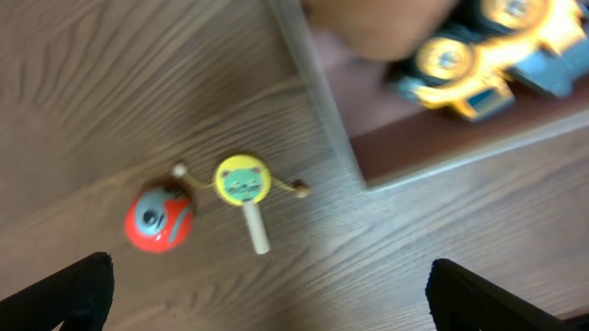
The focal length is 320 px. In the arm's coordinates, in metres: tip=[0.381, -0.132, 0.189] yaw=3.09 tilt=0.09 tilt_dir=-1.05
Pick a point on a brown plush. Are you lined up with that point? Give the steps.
Brown plush: at (382, 11)
Spot straight below the gripper: (282, 109)
Gap right in the image ≈ 0.053 m
Gap up in the image ≈ 0.075 m
Image right, in the arm's axes = (cos(yaw), sin(yaw)) = (cos(3.09), sin(3.09)) = (-0.999, 0.052)
Image up, in the arm's axes = (-sin(yaw), cos(yaw)) = (-0.052, -0.999)
Move = gap right * image right + gap up * image up = 0.053 * (-0.999, 0.052) + 0.075 * (-0.052, -0.999) = (-0.057, -0.072) m
Goal = tip + move = (0.381, -0.132) + (-0.057, -0.072) = (0.324, -0.204) m
Distance to move = sqrt((-0.057)^2 + (-0.072)^2) = 0.092 m
Lined up (within 0.02 m)? 0.092 >= 0.02, so no
